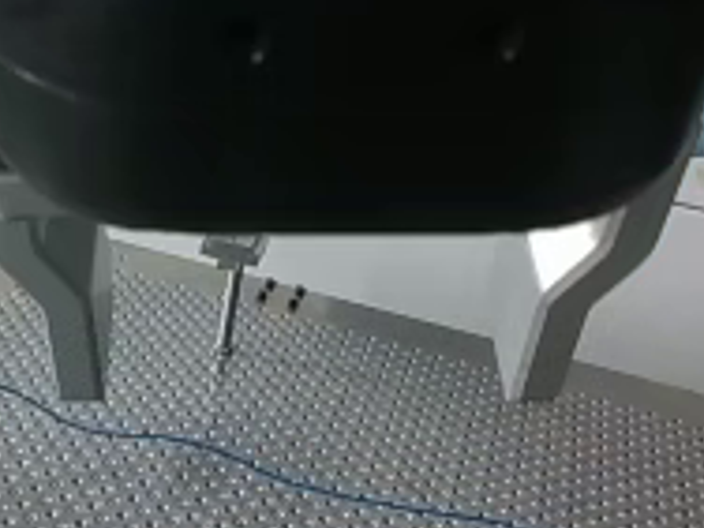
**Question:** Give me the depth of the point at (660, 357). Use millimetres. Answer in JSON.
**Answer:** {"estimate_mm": 1500}

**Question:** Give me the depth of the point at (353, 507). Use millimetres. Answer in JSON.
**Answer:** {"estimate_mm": 765}

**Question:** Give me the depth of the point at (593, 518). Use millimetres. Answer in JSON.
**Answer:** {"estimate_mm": 814}

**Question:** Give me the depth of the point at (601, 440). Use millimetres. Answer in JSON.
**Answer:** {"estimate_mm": 923}

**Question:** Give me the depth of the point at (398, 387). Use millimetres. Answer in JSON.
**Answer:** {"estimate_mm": 933}

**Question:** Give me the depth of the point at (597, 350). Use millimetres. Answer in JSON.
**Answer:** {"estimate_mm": 1515}

